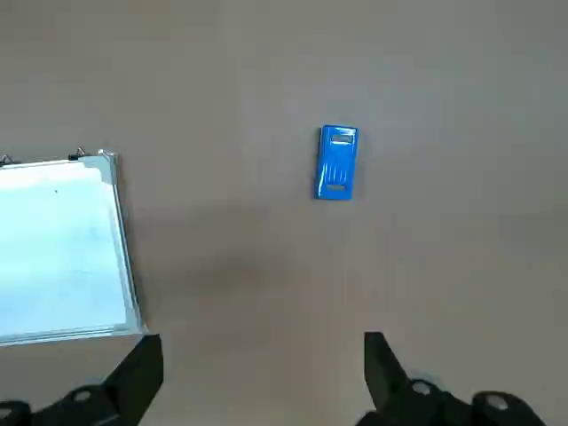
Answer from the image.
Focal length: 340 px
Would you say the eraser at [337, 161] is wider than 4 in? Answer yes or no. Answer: No
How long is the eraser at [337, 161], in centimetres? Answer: Approximately 11.0 cm
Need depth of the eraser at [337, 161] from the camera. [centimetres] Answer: Approximately 50.9 cm
